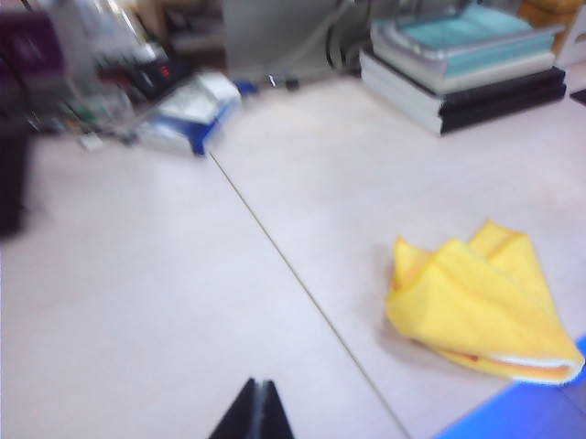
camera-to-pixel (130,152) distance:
0.57 m
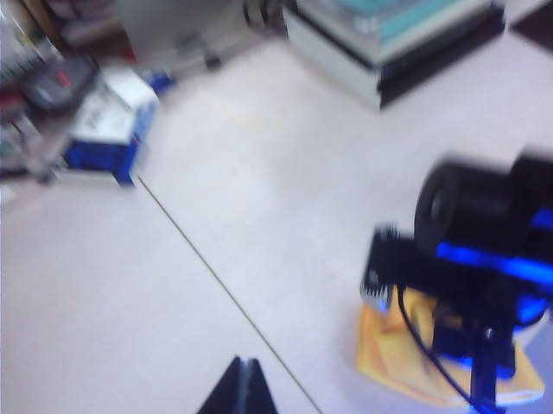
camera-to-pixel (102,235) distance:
0.46 m
